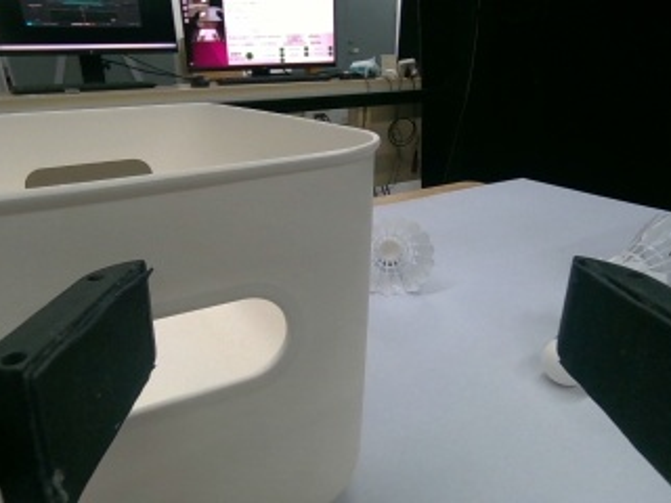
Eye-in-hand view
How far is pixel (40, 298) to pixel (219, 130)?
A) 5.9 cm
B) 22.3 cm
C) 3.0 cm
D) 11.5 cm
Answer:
B
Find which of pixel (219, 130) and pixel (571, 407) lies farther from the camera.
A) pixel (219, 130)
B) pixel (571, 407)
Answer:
A
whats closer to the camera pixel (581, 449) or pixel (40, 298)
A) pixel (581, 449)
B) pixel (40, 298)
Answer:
B
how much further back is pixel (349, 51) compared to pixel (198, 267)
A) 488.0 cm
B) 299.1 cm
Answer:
B
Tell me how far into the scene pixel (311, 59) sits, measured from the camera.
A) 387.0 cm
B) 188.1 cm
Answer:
B
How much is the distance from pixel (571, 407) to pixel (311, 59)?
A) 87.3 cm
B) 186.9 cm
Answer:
B
